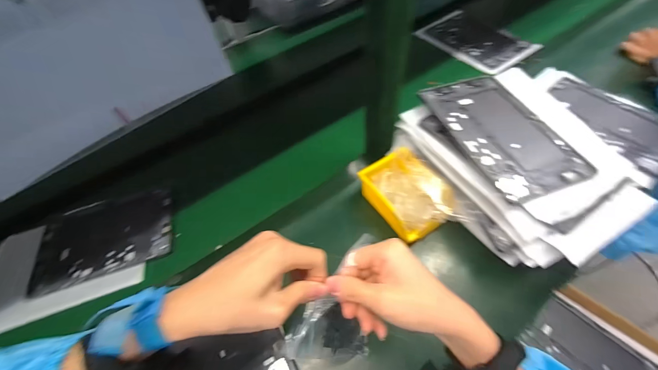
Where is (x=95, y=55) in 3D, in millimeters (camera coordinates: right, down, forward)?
(-472, -261, 566)

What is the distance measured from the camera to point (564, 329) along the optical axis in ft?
2.136

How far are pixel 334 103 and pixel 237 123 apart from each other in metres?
0.354

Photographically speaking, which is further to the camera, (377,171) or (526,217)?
(377,171)

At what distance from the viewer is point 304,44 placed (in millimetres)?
830

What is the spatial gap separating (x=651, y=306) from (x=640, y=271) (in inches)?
5.08

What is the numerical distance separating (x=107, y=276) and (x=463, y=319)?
0.573 meters

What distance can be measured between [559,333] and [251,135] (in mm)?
886

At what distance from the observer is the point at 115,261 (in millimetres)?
511

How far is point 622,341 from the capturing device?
0.625 metres

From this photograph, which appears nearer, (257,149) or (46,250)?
(46,250)

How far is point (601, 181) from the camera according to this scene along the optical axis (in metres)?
0.411

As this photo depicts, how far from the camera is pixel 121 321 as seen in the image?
19.8cm

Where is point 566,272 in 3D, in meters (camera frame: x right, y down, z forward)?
(0.363, 0.134, 0.429)

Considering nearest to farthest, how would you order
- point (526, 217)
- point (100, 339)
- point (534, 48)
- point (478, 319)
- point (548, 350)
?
point (100, 339)
point (478, 319)
point (526, 217)
point (548, 350)
point (534, 48)

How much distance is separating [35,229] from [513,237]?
82.6 cm

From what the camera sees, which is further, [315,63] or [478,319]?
[315,63]

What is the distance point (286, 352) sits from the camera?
0.270 meters

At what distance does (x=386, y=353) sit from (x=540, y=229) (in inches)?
11.52

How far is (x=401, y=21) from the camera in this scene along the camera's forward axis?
35.5 centimetres

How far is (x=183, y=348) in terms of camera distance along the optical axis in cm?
26.5

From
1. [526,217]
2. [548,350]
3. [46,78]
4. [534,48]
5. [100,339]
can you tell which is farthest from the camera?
[534,48]

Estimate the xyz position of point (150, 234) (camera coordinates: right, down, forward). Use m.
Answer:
(-0.336, 0.093, 0.529)
